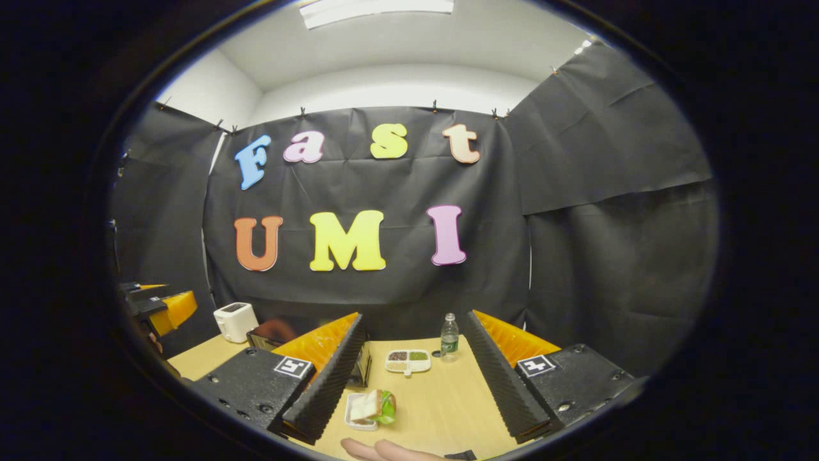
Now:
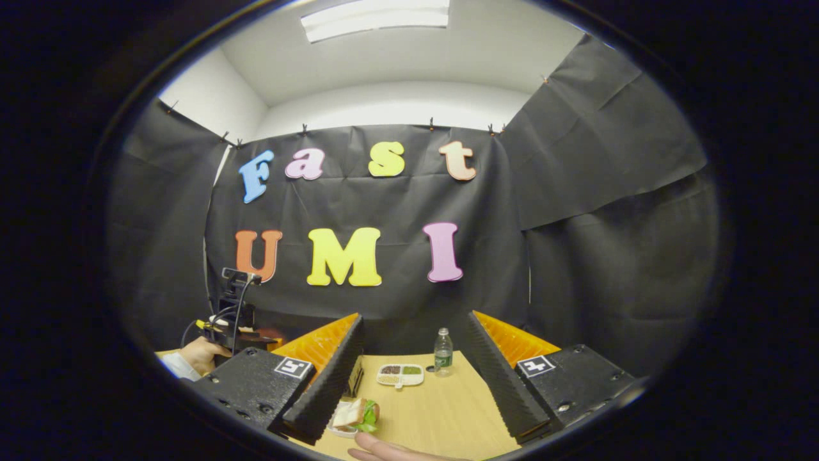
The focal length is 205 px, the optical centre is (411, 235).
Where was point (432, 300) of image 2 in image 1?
[437, 283]
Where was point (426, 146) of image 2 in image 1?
[429, 128]
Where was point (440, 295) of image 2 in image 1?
[444, 278]
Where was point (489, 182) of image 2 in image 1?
[492, 165]
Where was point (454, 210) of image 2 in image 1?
[458, 193]
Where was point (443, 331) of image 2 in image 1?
[449, 317]
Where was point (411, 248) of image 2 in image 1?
[414, 231]
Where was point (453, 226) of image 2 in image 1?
[457, 209]
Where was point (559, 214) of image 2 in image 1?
[562, 202]
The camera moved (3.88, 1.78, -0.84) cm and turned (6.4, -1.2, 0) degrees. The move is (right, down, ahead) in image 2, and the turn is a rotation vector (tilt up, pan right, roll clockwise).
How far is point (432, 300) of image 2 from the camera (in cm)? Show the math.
Match in image 1: (437, 283)
Lens distortion: too large to triangulate
Estimated depth: about 90.0 cm
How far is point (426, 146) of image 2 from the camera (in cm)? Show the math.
Match in image 1: (429, 128)
Lens distortion: too large to triangulate
Estimated depth: about 109.1 cm
